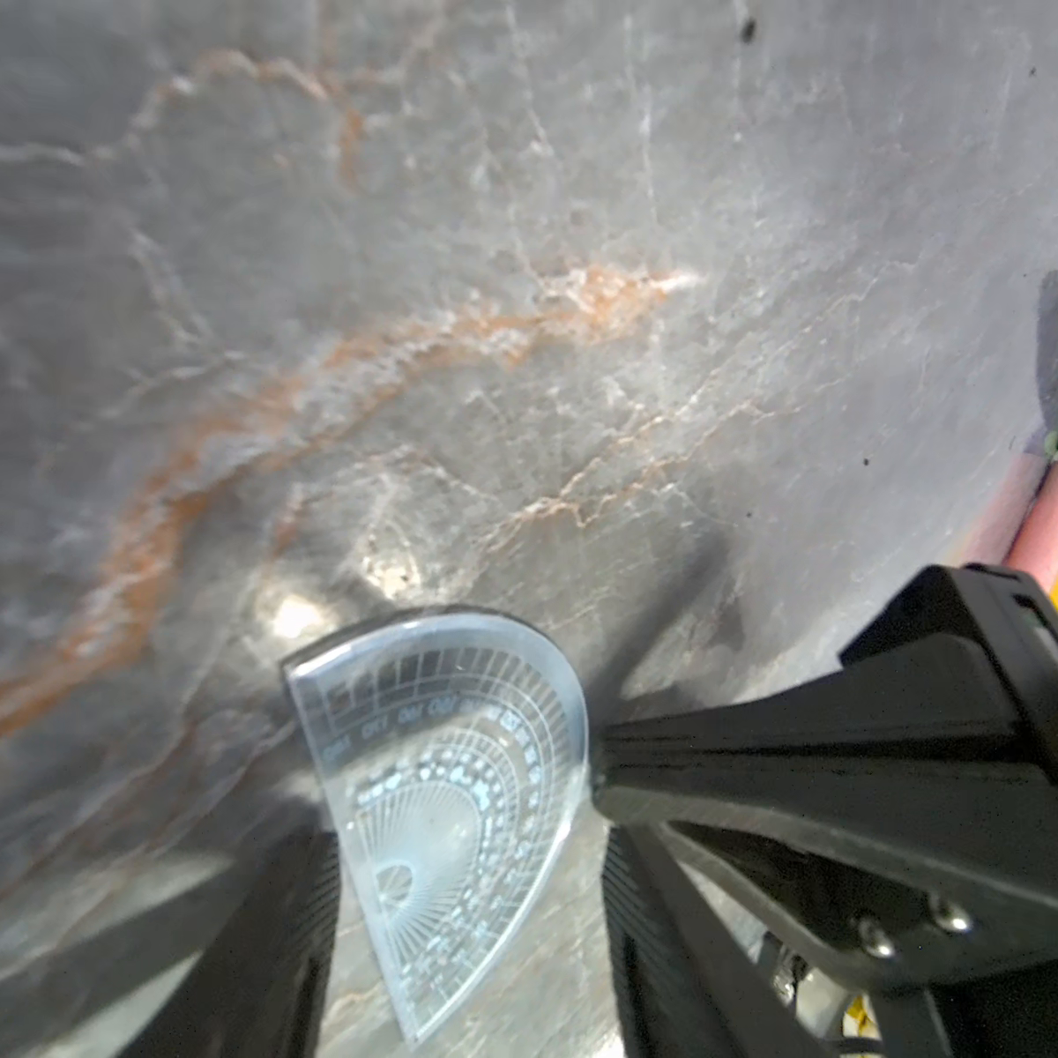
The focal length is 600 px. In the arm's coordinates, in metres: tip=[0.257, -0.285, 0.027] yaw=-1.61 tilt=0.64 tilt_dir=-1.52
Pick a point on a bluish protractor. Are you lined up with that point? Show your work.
Bluish protractor: pixel (435, 804)
Where the gripper would land if lowered straight down: (409, 796)
Offset right in the image ≈ 0.006 m
Offset up in the image ≈ -0.006 m
Image right, in the arm's axes = (cos(yaw), sin(yaw)) = (cos(-1.61), sin(-1.61)) = (-0.039, -0.999)
Image up, in the arm's axes = (-sin(yaw), cos(yaw)) = (0.999, -0.039)
Move = offset right * image right + offset up * image up = 0.006 * (-0.039, -0.999) + (-0.006) * (0.999, -0.039) = (-0.006, -0.006) m
Goal = tip + move = (0.257, -0.285) + (-0.006, -0.006) = (0.251, -0.291) m
Length of the move = sqrt((-0.006)^2 + (-0.006)^2) = 0.008 m
Lined up (within 0.02 m)? 0.008 < 0.02, so yes
